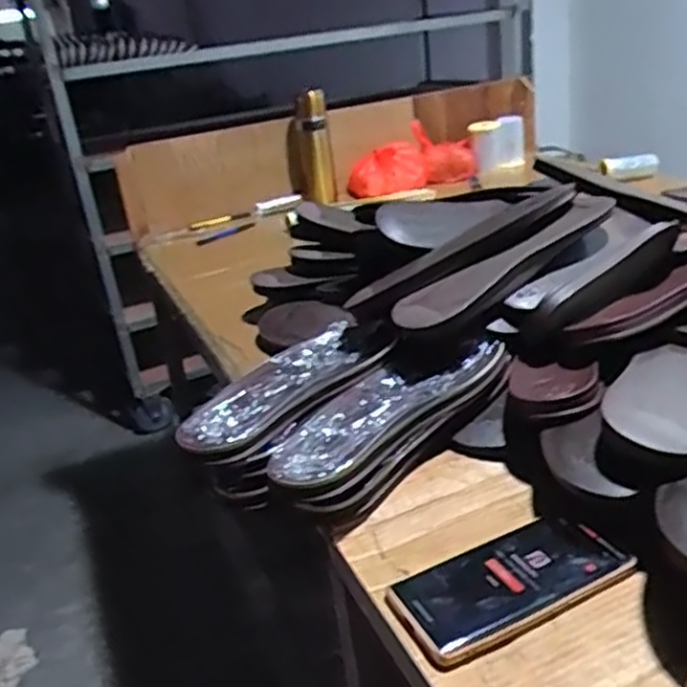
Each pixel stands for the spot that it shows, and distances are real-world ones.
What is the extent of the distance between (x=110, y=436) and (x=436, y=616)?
2.279 m

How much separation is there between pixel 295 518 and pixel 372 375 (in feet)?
4.228

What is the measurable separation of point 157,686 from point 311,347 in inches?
44.87

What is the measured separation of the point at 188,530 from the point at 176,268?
0.745 m

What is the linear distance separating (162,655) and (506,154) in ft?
4.497

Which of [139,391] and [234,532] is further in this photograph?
[139,391]

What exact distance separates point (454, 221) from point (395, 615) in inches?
18.11

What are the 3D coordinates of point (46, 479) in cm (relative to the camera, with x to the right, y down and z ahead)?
(-96.7, 44.4, 236.1)

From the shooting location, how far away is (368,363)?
0.717 m

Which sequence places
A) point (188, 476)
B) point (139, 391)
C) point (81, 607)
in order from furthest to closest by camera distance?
point (139, 391) > point (188, 476) > point (81, 607)

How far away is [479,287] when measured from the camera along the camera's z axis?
68.6 cm

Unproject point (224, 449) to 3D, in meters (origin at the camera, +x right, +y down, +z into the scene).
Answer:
(-0.100, 0.089, 0.607)

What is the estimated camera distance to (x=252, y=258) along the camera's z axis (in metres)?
1.495

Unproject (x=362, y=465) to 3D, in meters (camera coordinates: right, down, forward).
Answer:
(0.015, 0.097, 0.575)

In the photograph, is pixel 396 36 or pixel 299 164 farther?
pixel 396 36

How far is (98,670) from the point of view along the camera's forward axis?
1.484 m

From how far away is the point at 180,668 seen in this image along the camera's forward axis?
1.589 meters

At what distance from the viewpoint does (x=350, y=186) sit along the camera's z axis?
5.106ft

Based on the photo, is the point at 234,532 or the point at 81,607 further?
the point at 234,532

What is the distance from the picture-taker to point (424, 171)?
5.148ft

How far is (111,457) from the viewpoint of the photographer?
2353mm

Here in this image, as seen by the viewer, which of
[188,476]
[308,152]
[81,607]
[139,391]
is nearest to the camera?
[308,152]

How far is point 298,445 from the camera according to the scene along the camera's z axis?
0.611 m
